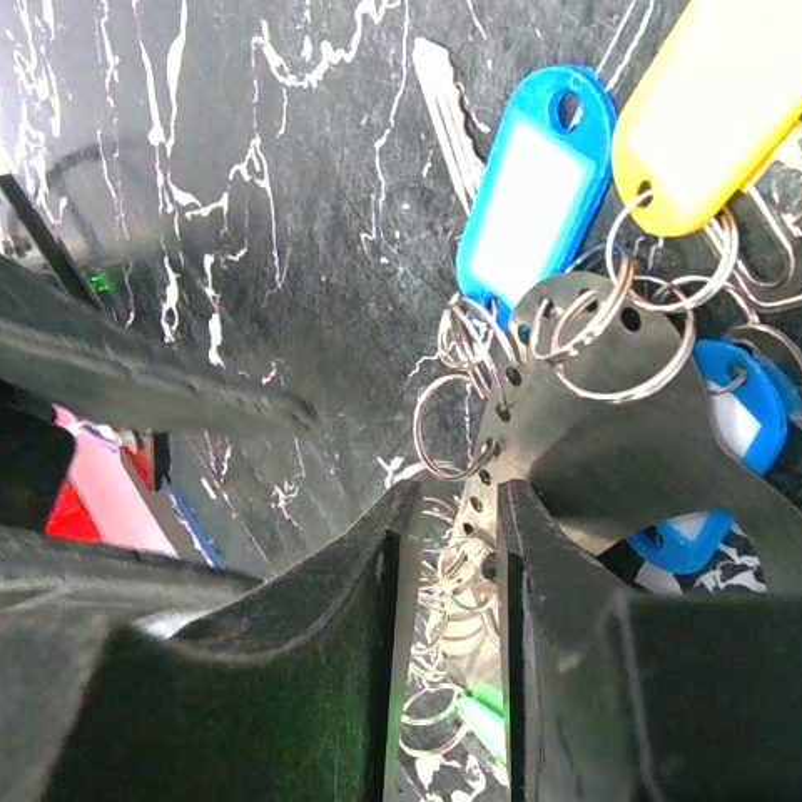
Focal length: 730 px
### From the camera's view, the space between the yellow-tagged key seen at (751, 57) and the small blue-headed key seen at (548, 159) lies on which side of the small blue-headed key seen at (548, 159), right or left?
right

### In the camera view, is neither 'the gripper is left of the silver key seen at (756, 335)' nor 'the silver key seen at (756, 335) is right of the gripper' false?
yes

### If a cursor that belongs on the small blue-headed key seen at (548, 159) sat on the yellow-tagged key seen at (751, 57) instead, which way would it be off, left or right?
right

